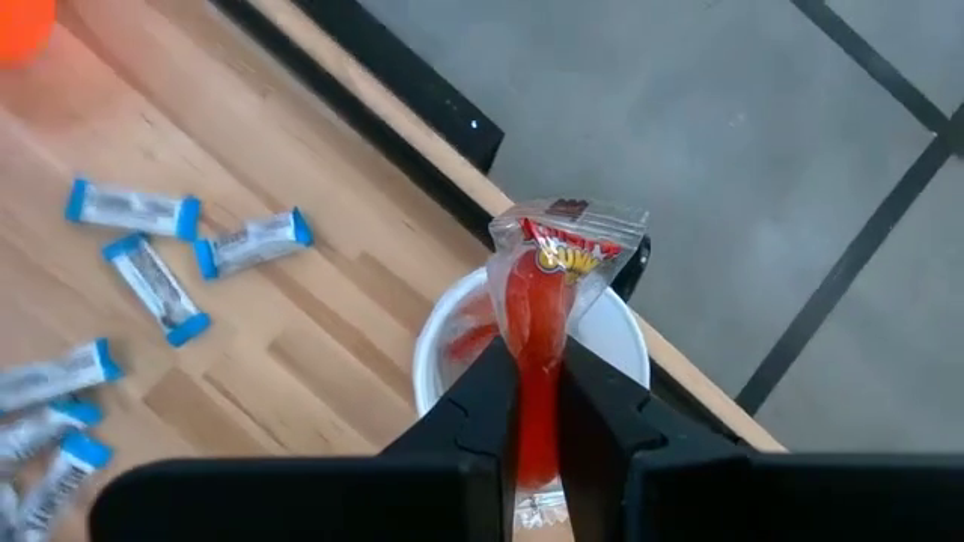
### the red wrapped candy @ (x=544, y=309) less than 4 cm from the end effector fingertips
yes

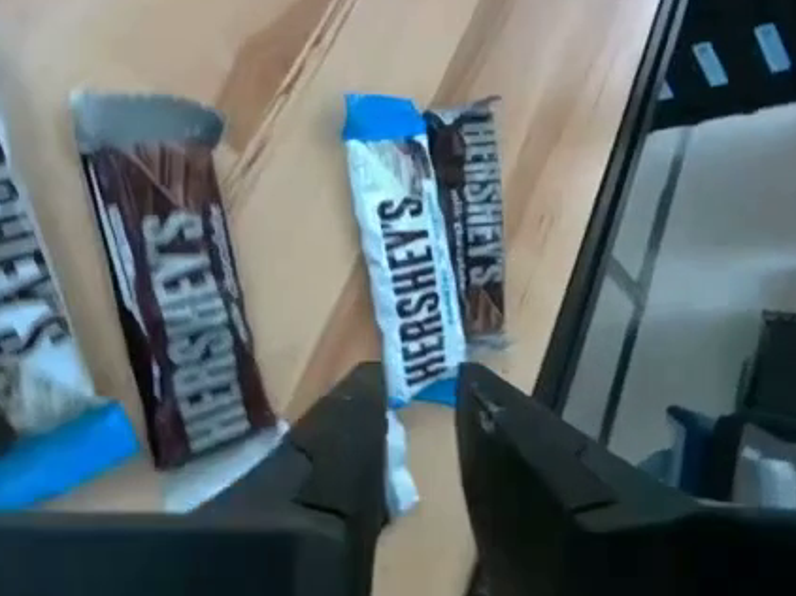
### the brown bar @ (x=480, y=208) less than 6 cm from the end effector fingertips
no

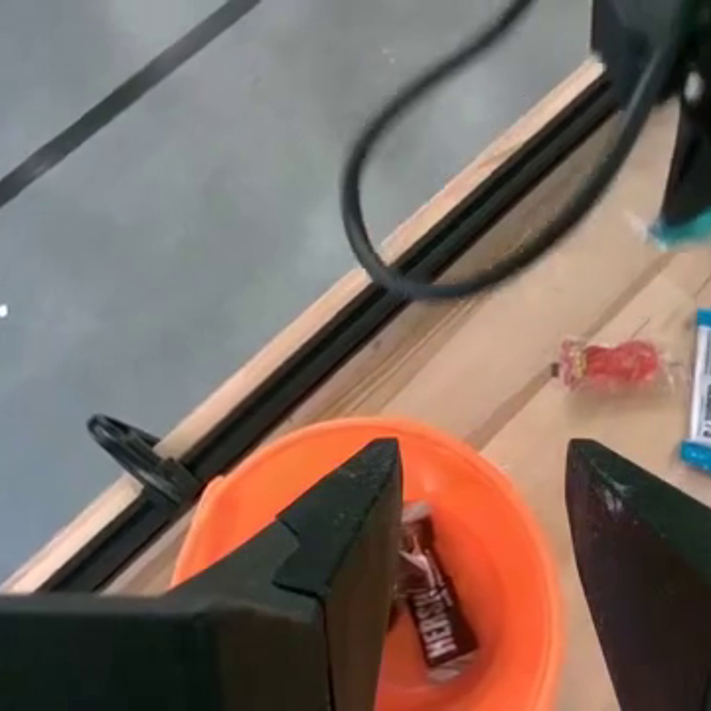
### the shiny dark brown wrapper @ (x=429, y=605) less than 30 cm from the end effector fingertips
yes

